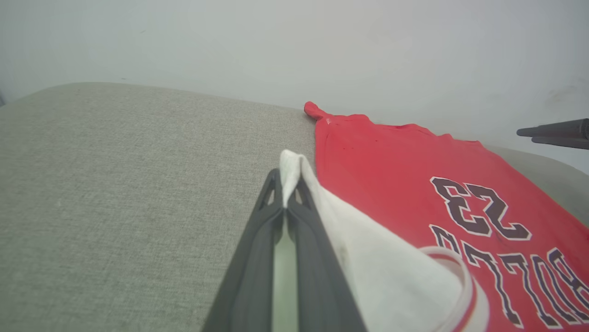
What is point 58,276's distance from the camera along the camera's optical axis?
0.122 m

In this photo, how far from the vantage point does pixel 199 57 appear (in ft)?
1.569

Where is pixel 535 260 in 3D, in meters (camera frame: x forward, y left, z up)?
(0.200, -0.235, -0.098)

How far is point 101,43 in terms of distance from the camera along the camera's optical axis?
454mm

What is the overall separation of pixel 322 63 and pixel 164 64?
34.7cm

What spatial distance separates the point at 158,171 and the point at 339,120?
27.4 cm

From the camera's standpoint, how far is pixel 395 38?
1.546ft

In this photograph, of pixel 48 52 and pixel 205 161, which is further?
pixel 48 52

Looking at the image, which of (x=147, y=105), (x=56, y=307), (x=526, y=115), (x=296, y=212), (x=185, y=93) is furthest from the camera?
(x=526, y=115)

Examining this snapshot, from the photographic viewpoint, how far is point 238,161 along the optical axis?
230 mm

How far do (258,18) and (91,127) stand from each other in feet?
1.162

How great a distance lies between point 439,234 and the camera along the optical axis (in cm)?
20.1

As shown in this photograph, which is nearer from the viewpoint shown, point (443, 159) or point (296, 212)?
point (296, 212)

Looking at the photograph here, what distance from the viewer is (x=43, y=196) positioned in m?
0.158

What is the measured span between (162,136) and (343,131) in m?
0.237

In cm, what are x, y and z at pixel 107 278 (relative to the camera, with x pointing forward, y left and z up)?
(12.7, 10.9, -7.1)

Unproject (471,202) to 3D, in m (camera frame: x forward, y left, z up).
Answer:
(0.252, -0.207, -0.050)

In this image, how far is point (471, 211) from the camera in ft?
0.782

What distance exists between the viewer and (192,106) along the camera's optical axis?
0.319m

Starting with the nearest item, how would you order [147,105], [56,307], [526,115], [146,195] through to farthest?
1. [56,307]
2. [146,195]
3. [147,105]
4. [526,115]

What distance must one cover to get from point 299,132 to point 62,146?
25.1 cm

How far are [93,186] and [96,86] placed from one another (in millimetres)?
247

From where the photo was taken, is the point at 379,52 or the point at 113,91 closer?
the point at 113,91
